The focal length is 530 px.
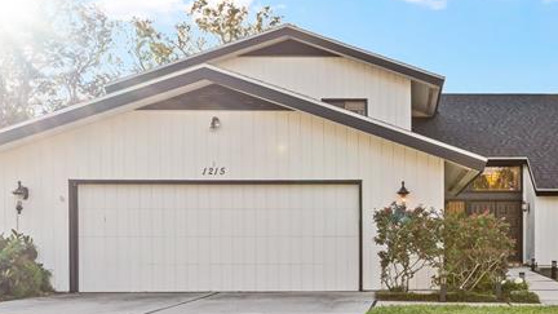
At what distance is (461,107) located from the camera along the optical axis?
1797cm

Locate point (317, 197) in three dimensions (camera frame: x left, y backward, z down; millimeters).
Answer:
(-770, -9879, 741)

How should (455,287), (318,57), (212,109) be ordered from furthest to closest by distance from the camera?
(318,57)
(212,109)
(455,287)

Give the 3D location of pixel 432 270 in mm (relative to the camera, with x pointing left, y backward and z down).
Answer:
(-2727, -9025, 2009)

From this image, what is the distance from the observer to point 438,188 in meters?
9.20

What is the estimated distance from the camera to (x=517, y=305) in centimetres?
708

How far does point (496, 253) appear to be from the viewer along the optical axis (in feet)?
26.0

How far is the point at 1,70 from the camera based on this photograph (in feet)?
109

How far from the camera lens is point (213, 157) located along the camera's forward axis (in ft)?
33.9

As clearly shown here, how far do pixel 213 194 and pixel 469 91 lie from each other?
1266 cm

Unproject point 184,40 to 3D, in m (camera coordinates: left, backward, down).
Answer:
(3.86, -27.96, -5.21)

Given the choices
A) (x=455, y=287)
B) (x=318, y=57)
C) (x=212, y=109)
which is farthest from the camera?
(x=318, y=57)

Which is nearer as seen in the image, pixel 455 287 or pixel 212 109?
pixel 455 287

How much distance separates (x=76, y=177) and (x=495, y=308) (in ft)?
25.1

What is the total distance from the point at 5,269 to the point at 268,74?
706 centimetres

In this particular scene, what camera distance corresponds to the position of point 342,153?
976cm

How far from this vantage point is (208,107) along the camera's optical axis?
10.5m

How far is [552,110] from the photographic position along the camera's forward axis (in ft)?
56.3

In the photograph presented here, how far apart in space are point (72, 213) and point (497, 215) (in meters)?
11.1

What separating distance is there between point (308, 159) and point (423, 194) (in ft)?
7.10

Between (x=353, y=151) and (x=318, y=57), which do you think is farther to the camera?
(x=318, y=57)

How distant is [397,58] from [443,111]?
5.16 meters
